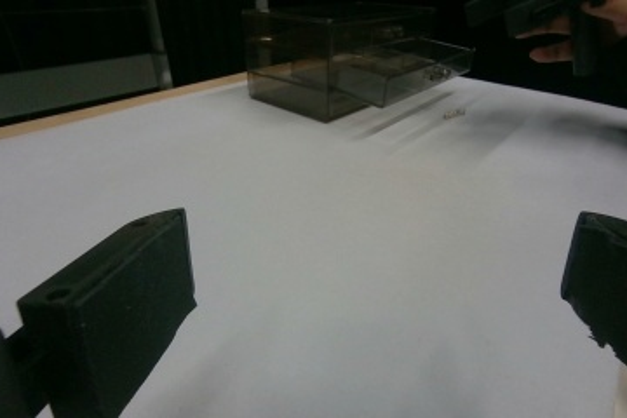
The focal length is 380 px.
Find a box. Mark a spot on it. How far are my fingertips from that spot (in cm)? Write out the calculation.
Where the fingertips would meet: pixel (373, 234), depth ≈ 11.4 cm
Box: pixel (347, 60), depth ≈ 40.5 cm
Forward = object depth - fingertip depth = 40.5 - 11.4 = 29.1 cm
Right of the fingertips ≈ -0.3 cm
Down from the fingertips ≈ -16.8 cm
Total distance = √(forward² + right² + down²) = √(29.1² + (-0.3)² + (-16.8)²) = 33.6 cm
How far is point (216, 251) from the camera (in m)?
0.235
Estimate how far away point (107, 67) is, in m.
2.204
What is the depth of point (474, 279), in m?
0.222
